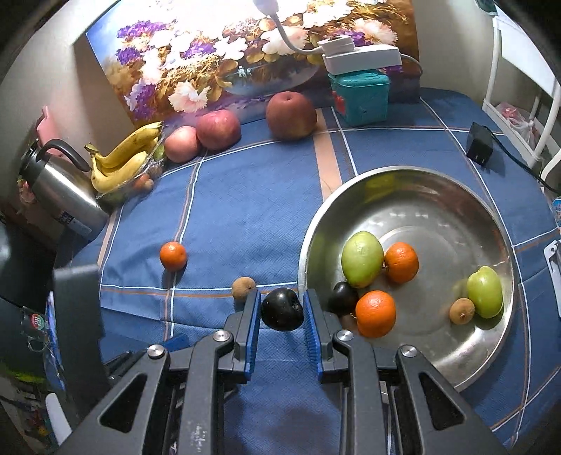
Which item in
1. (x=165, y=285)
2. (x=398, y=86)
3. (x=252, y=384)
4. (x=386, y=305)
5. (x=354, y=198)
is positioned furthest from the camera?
(x=398, y=86)

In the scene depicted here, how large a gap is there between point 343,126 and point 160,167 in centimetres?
33.6

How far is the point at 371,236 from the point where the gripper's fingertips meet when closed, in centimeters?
10.3

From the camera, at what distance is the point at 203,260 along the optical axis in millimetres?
251

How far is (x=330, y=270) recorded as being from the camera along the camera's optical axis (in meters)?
0.202

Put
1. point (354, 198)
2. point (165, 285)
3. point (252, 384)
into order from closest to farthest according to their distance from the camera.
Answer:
point (252, 384) < point (354, 198) < point (165, 285)

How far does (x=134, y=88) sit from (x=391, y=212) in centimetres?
50.0

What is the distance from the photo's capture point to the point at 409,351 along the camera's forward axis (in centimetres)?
6.3

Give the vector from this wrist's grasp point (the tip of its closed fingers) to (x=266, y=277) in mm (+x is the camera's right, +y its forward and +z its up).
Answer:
(-14, 92, -2)

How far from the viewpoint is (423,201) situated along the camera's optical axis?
0.204m

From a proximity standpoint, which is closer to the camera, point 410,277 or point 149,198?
point 410,277

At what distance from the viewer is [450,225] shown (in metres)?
0.186

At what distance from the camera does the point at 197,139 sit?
340mm

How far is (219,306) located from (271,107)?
27.2 cm

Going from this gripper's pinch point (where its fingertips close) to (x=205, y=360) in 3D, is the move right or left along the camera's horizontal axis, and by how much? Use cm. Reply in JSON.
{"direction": "left", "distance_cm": 2.6}

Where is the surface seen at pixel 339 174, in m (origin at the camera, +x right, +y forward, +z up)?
(0.075, 0.249, 0.081)

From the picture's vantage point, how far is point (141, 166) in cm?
30.2

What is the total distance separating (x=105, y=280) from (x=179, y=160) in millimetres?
263

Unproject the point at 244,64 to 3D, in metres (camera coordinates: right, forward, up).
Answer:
(-0.060, 0.271, 0.299)

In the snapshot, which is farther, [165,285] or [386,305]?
[165,285]

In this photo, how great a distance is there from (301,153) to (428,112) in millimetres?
269

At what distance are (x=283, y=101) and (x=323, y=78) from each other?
112mm

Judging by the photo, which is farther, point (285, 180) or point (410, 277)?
point (285, 180)

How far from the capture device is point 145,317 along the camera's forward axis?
237 mm

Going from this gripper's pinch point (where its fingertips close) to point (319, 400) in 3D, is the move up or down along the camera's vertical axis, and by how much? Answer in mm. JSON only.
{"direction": "down", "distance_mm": 109}

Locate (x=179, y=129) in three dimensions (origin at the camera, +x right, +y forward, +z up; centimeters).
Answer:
(-18.3, 32.6, 20.5)

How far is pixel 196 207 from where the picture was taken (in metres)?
0.296
